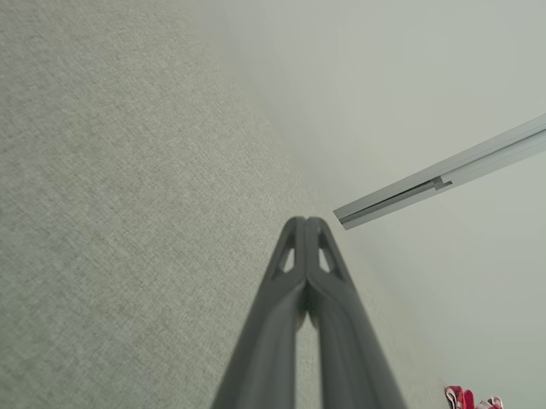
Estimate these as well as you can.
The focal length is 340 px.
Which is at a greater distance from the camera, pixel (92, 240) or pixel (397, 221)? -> Pixel (397, 221).
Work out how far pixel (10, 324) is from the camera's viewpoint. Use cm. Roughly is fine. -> About 14 centimetres.
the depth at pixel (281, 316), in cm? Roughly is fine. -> About 7 centimetres.
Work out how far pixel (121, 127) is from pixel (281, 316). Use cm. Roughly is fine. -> About 19 centimetres.
